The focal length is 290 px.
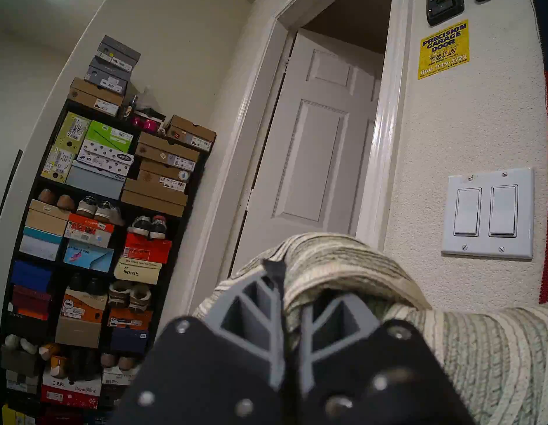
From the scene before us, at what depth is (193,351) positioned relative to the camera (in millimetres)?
75

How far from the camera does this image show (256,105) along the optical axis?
4.268 ft

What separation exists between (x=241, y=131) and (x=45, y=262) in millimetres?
1037

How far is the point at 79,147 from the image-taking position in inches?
48.05

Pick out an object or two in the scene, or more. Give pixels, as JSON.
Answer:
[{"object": "striped sun hat", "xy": [527, 352]}]

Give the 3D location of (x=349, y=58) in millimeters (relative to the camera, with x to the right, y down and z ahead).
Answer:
(395, -805, 1394)

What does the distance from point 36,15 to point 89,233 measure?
3.22 metres

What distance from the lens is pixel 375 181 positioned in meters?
0.49

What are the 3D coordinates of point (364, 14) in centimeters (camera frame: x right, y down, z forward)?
(44.2, -97.2, 124.4)

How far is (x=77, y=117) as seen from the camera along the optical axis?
1227mm

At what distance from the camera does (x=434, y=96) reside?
447mm

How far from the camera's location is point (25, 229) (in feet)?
3.59

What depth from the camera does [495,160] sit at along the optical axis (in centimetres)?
33.7

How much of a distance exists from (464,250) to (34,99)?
4.47 metres

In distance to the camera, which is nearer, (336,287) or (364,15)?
(336,287)

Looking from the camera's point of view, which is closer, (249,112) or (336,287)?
(336,287)

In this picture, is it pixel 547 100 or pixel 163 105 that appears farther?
pixel 163 105

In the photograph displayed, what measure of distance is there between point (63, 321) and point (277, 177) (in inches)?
45.11
